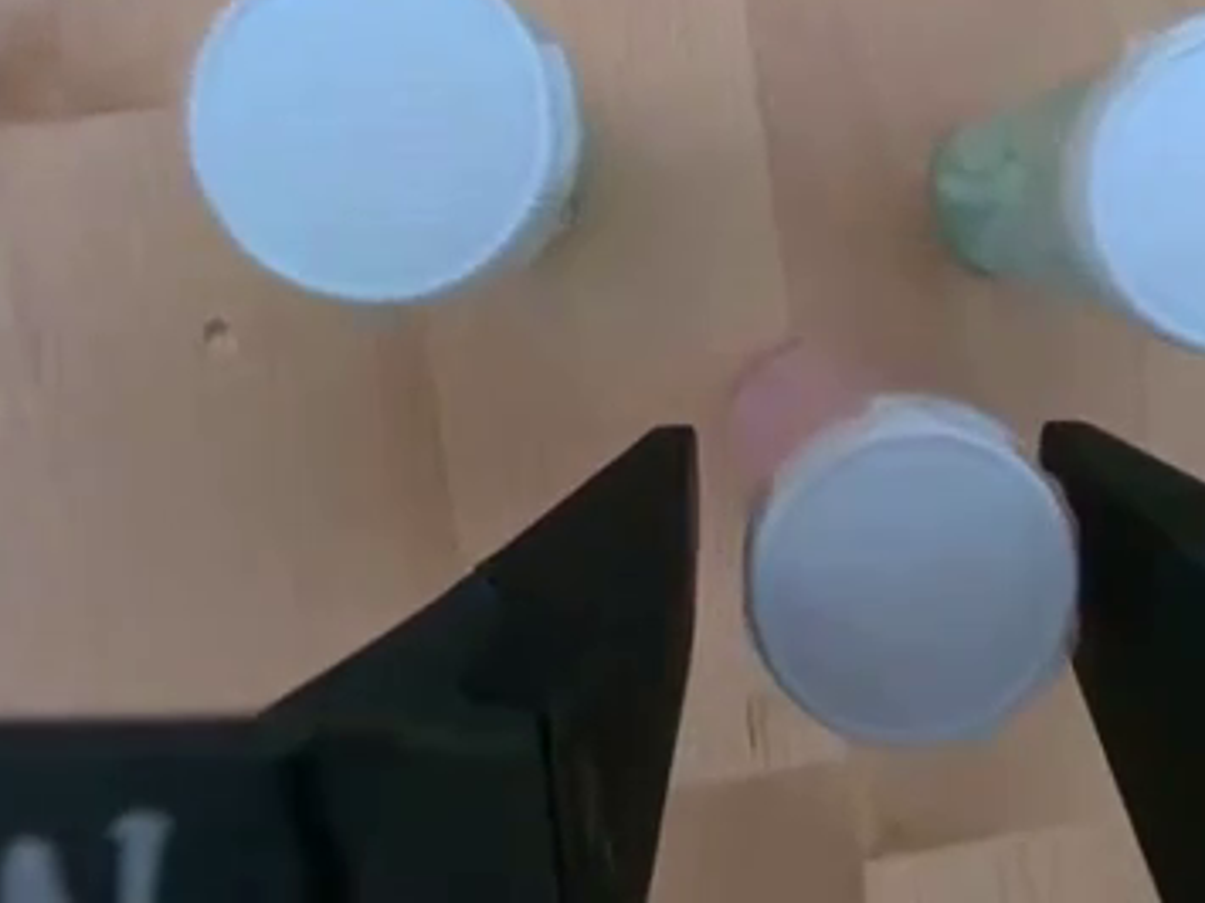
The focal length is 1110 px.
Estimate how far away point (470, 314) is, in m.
0.140
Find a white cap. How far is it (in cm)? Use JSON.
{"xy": [385, 103], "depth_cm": 7.8}
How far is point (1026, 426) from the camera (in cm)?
14.9
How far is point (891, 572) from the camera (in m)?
0.084
